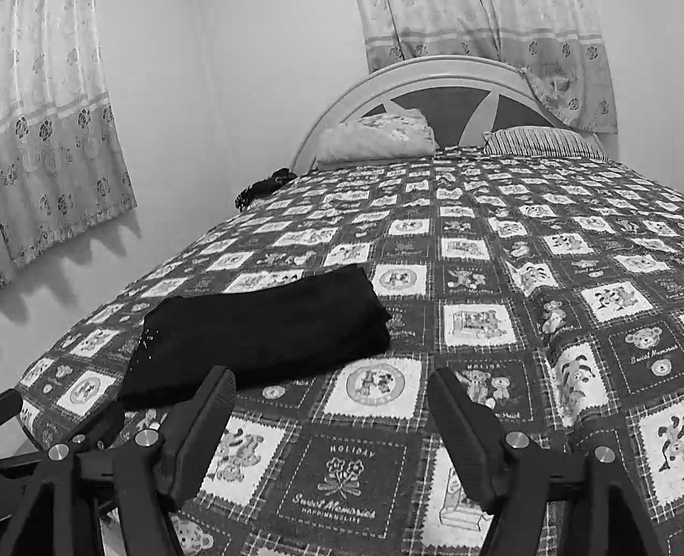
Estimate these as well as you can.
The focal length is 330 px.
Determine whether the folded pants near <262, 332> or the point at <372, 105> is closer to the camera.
folded pants near <262, 332>
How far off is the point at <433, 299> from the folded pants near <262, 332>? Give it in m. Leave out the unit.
0.204
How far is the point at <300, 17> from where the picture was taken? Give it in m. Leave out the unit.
1.633
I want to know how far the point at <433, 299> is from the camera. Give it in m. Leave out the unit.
0.392
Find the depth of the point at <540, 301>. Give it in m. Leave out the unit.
0.343
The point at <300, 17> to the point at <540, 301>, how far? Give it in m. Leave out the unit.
2.189
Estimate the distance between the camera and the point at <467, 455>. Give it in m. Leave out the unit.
0.081
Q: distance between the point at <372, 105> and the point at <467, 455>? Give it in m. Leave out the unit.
2.002
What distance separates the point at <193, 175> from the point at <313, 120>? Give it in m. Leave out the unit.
0.841
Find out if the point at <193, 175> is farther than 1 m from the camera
yes
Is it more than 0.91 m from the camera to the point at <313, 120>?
yes
